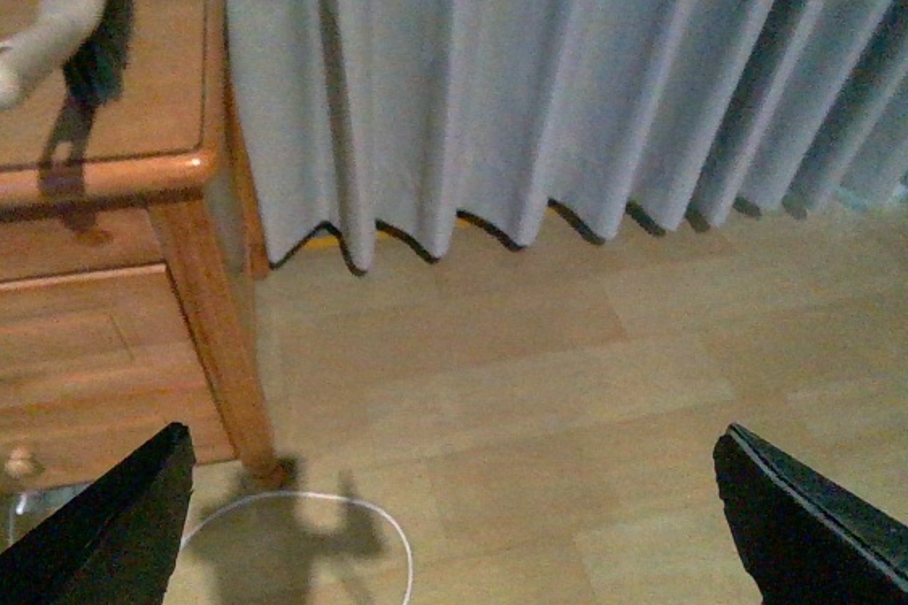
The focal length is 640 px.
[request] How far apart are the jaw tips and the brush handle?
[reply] ~26.8 centimetres
